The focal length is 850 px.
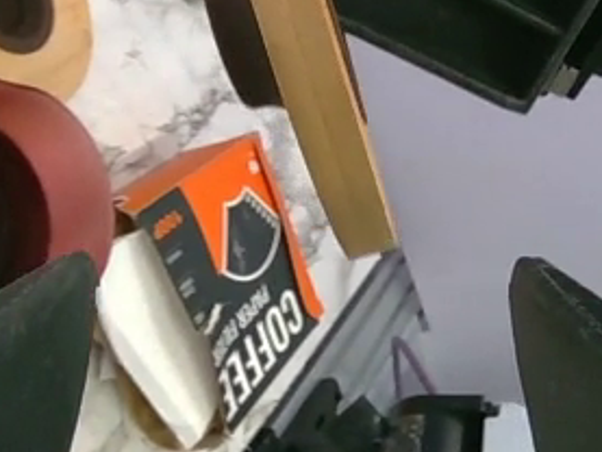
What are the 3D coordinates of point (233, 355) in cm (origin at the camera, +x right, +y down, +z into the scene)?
(-3.6, 7.0, 47.6)

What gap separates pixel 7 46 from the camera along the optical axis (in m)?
0.405

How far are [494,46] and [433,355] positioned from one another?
2.231 ft

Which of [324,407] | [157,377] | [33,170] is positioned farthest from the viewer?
[324,407]

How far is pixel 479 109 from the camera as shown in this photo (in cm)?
75.1

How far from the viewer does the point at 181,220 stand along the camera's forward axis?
45.1 cm

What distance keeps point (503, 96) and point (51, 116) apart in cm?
14.5

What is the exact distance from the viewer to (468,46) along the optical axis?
0.726 ft

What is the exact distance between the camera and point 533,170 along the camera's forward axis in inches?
29.80

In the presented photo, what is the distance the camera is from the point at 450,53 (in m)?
0.222

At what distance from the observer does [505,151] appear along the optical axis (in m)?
0.759

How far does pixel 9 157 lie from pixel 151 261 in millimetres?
148

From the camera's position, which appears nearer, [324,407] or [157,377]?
[157,377]

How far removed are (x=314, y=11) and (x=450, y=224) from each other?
2.235 ft

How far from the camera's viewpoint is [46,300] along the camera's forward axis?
12.6 cm

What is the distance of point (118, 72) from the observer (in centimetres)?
51.7

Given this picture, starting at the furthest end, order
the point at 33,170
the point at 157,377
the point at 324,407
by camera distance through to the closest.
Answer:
the point at 324,407
the point at 157,377
the point at 33,170

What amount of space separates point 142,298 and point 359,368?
335 millimetres

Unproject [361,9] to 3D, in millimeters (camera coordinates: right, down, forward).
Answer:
(16, -55, 215)

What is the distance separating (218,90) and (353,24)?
409 millimetres

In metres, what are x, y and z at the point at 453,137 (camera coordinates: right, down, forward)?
(0.139, -0.081, 0.772)

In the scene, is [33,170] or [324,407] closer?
[33,170]
